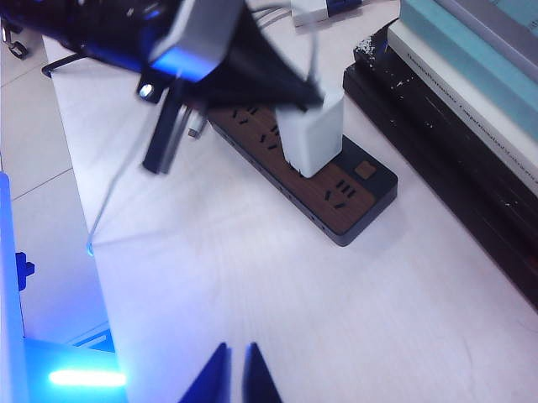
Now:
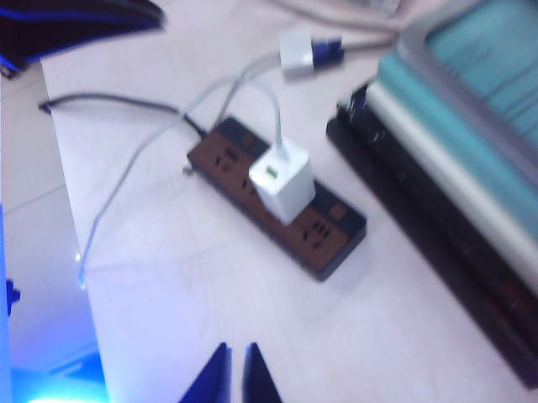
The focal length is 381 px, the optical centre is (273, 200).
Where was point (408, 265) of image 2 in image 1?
[439, 227]
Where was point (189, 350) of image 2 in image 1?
[202, 321]
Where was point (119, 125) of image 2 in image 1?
[122, 88]
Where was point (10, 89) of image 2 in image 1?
[21, 70]
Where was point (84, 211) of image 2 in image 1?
[89, 179]
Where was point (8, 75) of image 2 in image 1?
[20, 55]
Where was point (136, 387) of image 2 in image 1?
[149, 360]
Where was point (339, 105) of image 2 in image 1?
[357, 48]
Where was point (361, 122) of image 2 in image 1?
[382, 68]
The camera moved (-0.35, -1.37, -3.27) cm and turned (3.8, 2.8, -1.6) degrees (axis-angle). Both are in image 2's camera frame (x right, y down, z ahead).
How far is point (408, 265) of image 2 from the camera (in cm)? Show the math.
Match in image 1: (439, 227)
Lens distortion: small
With the camera's turn undone = (439, 227) rotated by (-3.8, -2.8, 1.6) degrees = (417, 256)
Shift in x = 417 - 408 = 9 px, too small to triangulate
Estimated depth ≈ 35.6 cm
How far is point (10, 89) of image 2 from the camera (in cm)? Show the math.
Match in image 1: (21, 70)
Lens distortion: small
With the camera's turn undone = (21, 70) rotated by (-3.8, -2.8, 1.6) degrees = (3, 86)
Shift in x = 3 - 10 = -7 px, too small to triangulate
Estimated depth ≈ 182.2 cm
